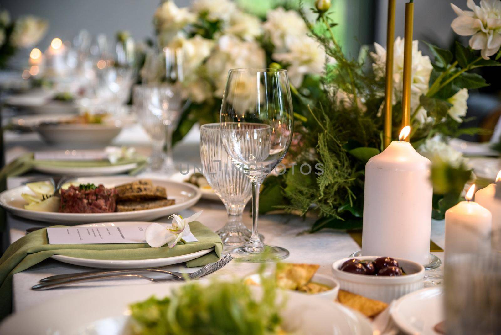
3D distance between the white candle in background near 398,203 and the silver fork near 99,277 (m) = 0.316
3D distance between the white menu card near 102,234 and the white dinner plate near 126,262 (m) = 0.092
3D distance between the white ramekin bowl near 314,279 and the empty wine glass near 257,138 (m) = 0.195
